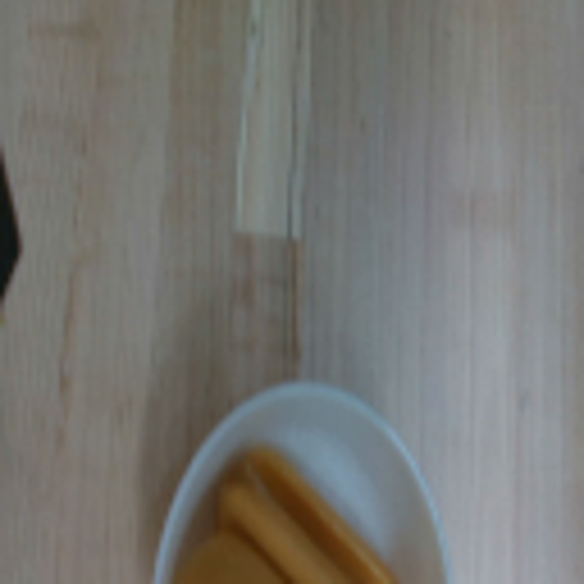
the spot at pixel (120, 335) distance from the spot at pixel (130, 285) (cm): 2
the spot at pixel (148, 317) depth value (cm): 30
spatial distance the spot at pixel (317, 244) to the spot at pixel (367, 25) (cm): 10
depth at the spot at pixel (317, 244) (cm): 31
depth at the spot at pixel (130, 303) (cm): 30
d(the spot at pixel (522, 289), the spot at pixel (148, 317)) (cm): 20
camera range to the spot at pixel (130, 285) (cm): 30
